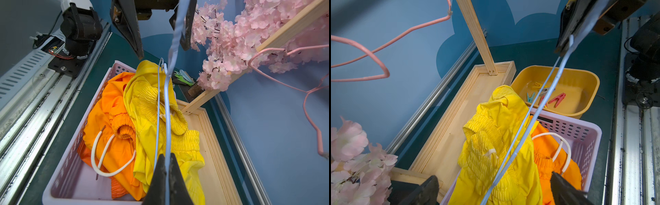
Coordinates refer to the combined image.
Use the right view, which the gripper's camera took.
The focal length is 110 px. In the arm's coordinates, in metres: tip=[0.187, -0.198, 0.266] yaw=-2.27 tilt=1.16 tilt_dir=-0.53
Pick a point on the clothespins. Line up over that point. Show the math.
Clothespins: at (558, 99)
Going straight down, the gripper lands at: (523, 191)
Gap right in the image ≈ 0.140 m
Gap up in the image ≈ 0.250 m
Image right, in the arm's axes = (cos(yaw), sin(yaw)) = (cos(-2.27), sin(-2.27)) = (-0.644, -0.765)
Image up, in the arm's axes = (-sin(yaw), cos(yaw)) = (0.765, -0.644)
Move = gap right × image right + gap up × image up = 0.140 × (-0.644, -0.765) + 0.250 × (0.765, -0.644) = (0.101, -0.268) m
Target = tip + move = (0.187, -0.198) + (0.101, -0.268) = (0.288, -0.466) m
Distance to move = √(0.101² + (-0.268)²) = 0.286 m
Lined up before the move (within 0.02 m)? 0.286 ≥ 0.02, so no
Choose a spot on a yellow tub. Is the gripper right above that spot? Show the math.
Yellow tub: at (580, 74)
Going straight down, the gripper lands at: (523, 191)
Gap right in the image ≈ 0.212 m
Gap up in the image ≈ 0.282 m
Image right, in the arm's axes = (cos(yaw), sin(yaw)) = (cos(-2.27), sin(-2.27)) = (-0.644, -0.765)
Image up, in the arm's axes = (-sin(yaw), cos(yaw)) = (0.765, -0.644)
Move = gap right × image right + gap up × image up = 0.212 × (-0.644, -0.765) + 0.282 × (0.765, -0.644) = (0.079, -0.344) m
Target = tip + move = (0.187, -0.198) + (0.079, -0.344) = (0.266, -0.542) m
Distance to move = √(0.079² + (-0.344)²) = 0.353 m
Lined up (within 0.02 m)? 0.353 ≥ 0.02, so no
